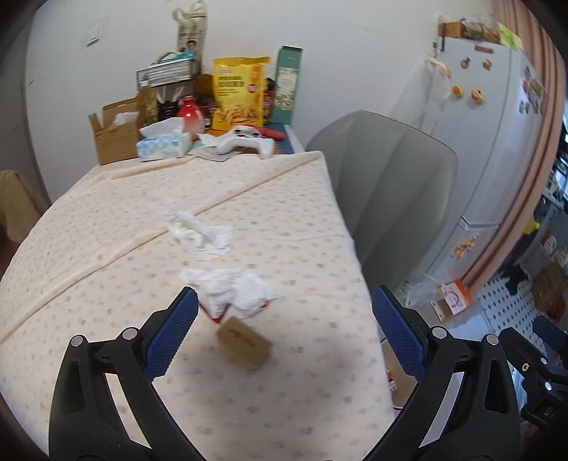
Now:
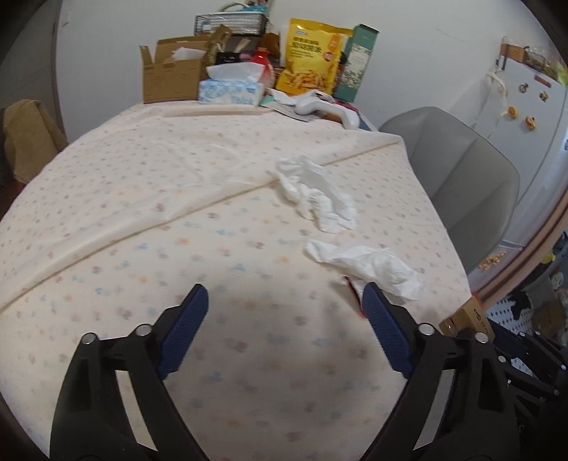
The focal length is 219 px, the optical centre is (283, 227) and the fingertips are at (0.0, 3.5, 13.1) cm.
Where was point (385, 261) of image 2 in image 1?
[229, 279]
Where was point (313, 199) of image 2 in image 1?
[189, 238]
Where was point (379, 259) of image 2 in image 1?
[224, 278]
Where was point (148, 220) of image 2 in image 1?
[94, 265]
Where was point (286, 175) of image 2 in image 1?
[171, 223]
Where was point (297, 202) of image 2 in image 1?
[180, 241]
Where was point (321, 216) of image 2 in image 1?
[194, 250]
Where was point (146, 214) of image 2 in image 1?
[92, 262]
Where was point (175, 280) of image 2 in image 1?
[107, 301]
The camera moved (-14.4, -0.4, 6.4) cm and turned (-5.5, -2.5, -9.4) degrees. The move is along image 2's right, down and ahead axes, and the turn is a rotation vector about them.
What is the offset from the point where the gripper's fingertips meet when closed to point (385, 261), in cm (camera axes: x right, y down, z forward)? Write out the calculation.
In image 1: (229, 279)
Lens distortion: too large to triangulate
Depth by eye ≈ 16.1 cm
Right of the camera ≈ 8.2 cm
Down from the camera ≈ 2.7 cm
From the fingertips = (right, down, depth) - fingertips = (8.2, 2.7, 16.1) - (0.0, 3.5, 13.1) = (8.2, -0.8, 3.0) cm
Between the fingers? no
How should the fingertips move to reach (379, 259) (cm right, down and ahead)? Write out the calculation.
In image 1: (224, 278)
Lens distortion: too large to triangulate
Depth by eye ≈ 16.7 cm
Right of the camera ≈ 7.9 cm
Down from the camera ≈ 2.6 cm
From the fingertips = (right, down, depth) - fingertips = (7.9, 2.6, 16.7) - (0.0, 3.5, 13.1) = (7.9, -0.9, 3.6) cm
Between the fingers? no
